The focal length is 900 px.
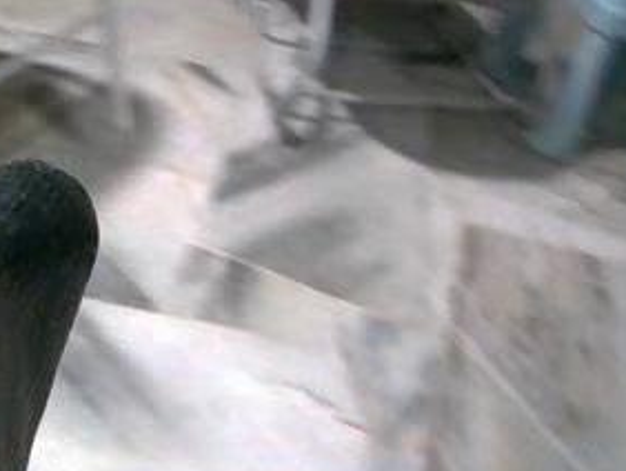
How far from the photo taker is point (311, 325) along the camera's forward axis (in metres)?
1.15

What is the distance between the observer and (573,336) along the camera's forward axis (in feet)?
4.10

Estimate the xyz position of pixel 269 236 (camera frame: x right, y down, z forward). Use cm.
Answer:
(-6.1, 0.0, 125.4)

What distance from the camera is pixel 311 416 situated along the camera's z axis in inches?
41.40

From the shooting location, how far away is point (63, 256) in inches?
3.69

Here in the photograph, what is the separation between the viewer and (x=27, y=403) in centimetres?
9.1

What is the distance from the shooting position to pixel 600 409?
1161mm

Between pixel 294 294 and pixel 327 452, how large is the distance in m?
0.24

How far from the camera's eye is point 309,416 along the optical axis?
3.448 feet

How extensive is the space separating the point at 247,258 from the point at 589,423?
18.96 inches

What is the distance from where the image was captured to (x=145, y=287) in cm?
113.6

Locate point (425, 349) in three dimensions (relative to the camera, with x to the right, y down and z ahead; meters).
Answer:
(0.143, 0.145, 1.168)

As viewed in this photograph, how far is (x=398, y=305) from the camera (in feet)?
3.98

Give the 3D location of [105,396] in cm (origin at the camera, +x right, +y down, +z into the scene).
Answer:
(-23.1, 17.8, 101.0)
